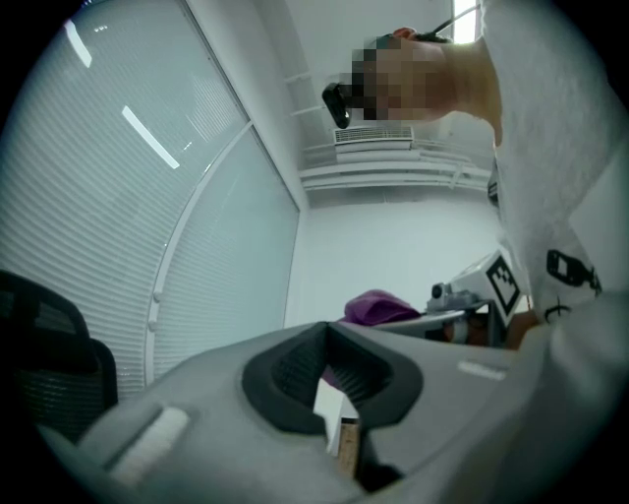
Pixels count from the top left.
How far into the scene is the spot at pixel (274, 329), counting from the camera, in centimetres? Round it. 116 centimetres
Please identify which of the spot at pixel (401, 208) and the spot at pixel (269, 251) is nearest the camera. The spot at pixel (269, 251)
Between the spot at pixel (432, 232) and the spot at pixel (257, 202), which is further from where the shot was taken? The spot at pixel (432, 232)
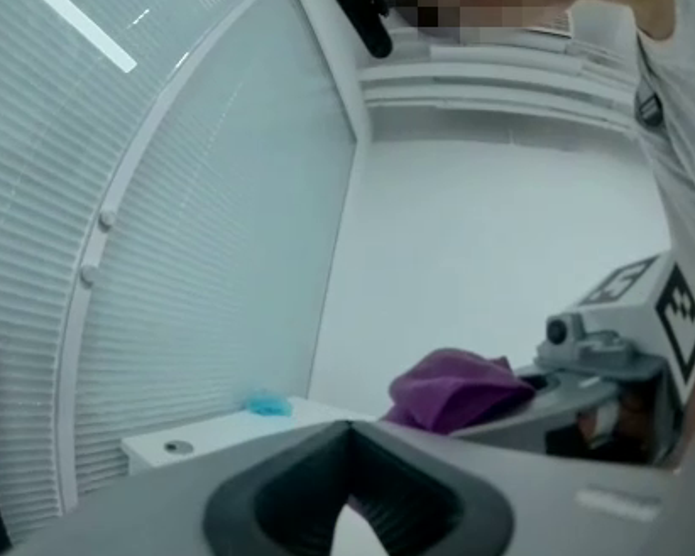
How far into the scene is the spot at pixel (569, 294), counting from the camera, in centimetres? Round it. 120 centimetres
Please identify which of the spot at pixel (330, 244) and the spot at pixel (322, 146) is nearest the camera. The spot at pixel (322, 146)
